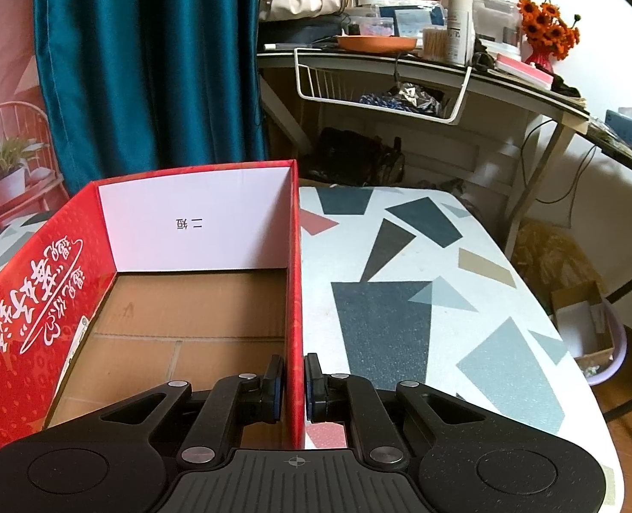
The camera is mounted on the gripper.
[request] Depth difference? the spot at (459, 331) vs. the spot at (382, 404).
A. 41.0 centimeters
B. 23.1 centimeters
[reply] B.
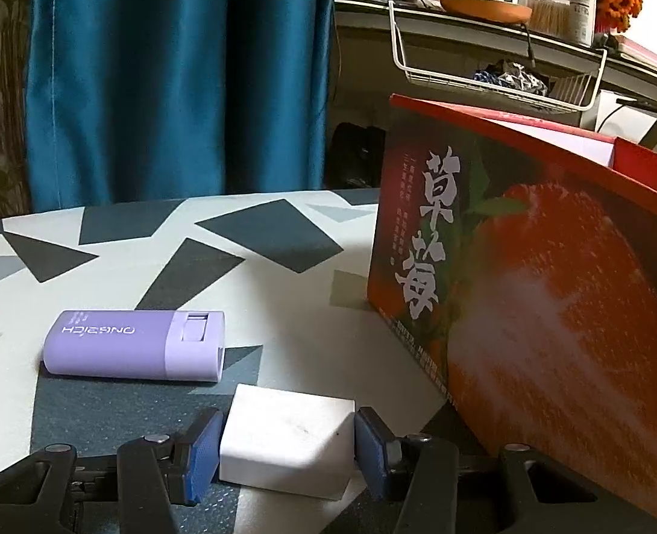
[request] Depth difference? the spot at (179, 292) vs. the spot at (493, 146).
A. 3.3 centimeters
B. 1.8 centimeters
C. 11.5 centimeters
D. 6.2 centimeters
[reply] C.
